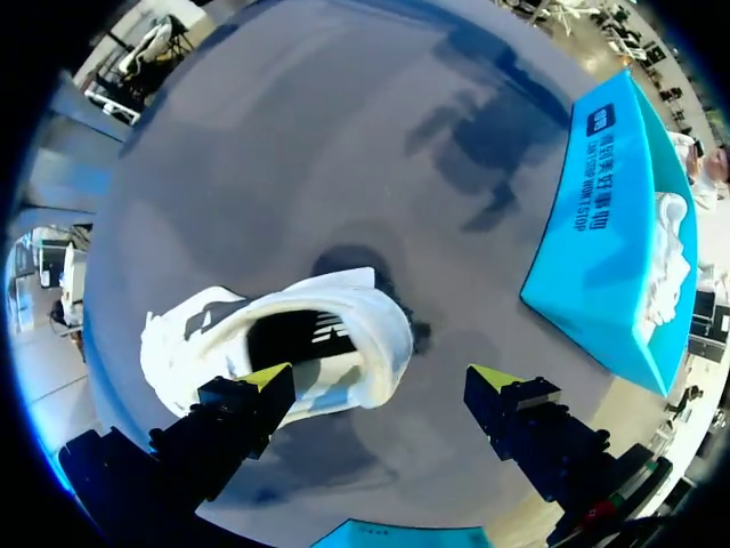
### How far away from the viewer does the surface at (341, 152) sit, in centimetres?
20.3

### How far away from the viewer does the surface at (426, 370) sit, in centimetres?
22.3

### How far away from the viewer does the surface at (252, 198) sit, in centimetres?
20.0

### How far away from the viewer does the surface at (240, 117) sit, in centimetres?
19.0

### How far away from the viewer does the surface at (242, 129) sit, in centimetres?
19.2

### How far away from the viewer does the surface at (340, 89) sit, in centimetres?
19.8

